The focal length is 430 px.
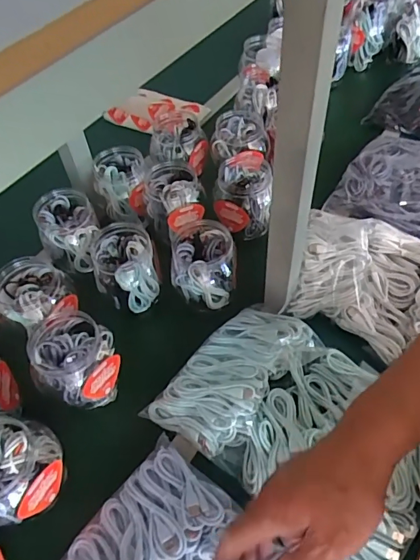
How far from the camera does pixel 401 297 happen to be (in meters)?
0.711

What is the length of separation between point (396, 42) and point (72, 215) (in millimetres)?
957

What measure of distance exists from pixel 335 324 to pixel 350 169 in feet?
1.213

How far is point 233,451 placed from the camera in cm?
58.8

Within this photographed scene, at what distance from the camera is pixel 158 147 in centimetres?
86.0

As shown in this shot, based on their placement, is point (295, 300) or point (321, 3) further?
point (295, 300)

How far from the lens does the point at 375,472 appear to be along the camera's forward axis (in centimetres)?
31.2

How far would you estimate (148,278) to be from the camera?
0.708 metres

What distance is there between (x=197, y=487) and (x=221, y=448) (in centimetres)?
6.7

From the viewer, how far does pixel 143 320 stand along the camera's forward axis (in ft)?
2.575

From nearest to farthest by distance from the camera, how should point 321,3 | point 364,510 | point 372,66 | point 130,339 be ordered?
point 364,510, point 321,3, point 130,339, point 372,66

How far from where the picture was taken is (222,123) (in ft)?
2.817

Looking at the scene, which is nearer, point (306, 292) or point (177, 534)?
point (177, 534)

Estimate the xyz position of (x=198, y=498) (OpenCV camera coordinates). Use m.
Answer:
(-0.013, 0.265, 0.524)

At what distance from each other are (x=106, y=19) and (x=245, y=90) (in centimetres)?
77.0

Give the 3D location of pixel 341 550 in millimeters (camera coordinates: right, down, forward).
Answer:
(91, 187, 299)

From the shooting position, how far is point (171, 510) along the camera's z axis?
1.718ft

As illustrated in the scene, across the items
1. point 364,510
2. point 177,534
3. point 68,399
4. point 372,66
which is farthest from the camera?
point 372,66

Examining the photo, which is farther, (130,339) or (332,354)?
(130,339)

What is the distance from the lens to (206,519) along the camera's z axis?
1.672 ft

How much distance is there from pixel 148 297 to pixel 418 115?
0.728 meters

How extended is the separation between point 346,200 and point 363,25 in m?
0.530

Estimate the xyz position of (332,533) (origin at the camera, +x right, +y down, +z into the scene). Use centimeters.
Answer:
(8.5, 17.7, 30.2)
